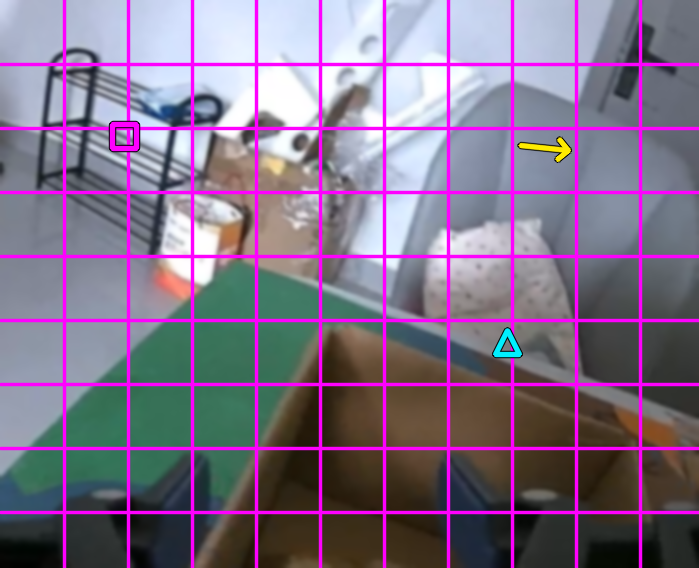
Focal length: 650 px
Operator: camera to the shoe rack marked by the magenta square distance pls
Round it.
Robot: 218 centimetres.
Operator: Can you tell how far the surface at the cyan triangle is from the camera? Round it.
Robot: 98 centimetres.
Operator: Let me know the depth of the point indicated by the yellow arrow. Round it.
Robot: 104 centimetres.
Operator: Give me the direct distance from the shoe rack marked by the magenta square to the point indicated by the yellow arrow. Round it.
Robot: 166 centimetres.
